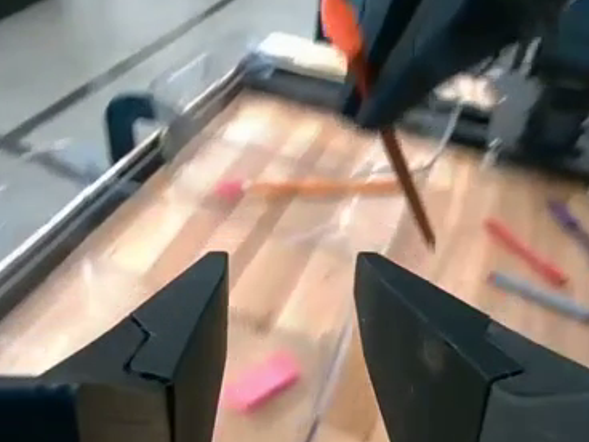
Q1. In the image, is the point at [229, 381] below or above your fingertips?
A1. Below.

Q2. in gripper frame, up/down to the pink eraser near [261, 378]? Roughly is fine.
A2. 18cm down.

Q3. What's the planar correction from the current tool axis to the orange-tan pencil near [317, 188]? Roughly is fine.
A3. 5cm right, then 12cm down.

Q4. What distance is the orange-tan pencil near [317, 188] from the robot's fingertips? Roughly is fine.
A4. Roughly 40cm.

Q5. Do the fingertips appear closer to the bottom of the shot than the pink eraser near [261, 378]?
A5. No.

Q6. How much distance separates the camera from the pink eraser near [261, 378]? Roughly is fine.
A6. Roughly 35cm.

